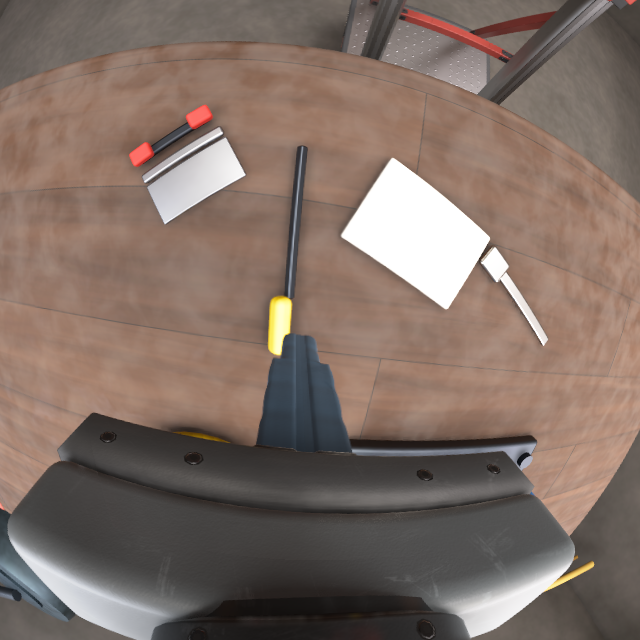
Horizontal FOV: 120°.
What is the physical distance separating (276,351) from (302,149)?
18.3 cm

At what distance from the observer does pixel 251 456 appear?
0.227 ft

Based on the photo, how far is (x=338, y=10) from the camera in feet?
2.555

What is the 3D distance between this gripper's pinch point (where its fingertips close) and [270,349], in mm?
80

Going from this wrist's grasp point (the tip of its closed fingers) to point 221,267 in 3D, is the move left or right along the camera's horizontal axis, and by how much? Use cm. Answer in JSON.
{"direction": "left", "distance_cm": 7.6}

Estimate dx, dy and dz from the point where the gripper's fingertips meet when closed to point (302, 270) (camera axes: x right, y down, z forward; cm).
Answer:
(-0.1, -6.6, 7.0)

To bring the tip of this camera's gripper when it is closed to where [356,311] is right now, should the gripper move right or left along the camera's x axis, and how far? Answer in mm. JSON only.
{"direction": "right", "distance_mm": 50}

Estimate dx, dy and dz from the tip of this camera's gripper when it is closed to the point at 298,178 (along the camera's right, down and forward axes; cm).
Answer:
(-0.3, -14.3, 3.9)

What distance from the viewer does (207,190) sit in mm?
246

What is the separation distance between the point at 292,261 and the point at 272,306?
43 mm

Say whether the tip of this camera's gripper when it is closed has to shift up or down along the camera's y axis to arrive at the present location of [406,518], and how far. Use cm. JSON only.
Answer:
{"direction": "down", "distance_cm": 2.2}

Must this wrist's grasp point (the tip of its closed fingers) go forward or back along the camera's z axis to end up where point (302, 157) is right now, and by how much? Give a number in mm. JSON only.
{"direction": "forward", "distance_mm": 34}

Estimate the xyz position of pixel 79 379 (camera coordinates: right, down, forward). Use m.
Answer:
(-0.294, 0.073, 0.288)

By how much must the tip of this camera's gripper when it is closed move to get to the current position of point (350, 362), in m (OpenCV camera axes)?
(0.046, 0.022, 0.099)

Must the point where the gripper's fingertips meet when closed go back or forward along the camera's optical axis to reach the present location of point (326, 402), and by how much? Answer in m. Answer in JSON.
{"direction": "back", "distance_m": 0.085}

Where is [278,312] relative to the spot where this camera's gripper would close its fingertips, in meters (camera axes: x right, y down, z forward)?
(-0.021, -0.028, 0.059)

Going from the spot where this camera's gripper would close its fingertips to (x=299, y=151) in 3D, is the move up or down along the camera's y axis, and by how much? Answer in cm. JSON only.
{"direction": "up", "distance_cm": 16.8}

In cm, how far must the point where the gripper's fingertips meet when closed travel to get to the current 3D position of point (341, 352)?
10.3

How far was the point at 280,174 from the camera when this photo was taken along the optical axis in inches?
9.90
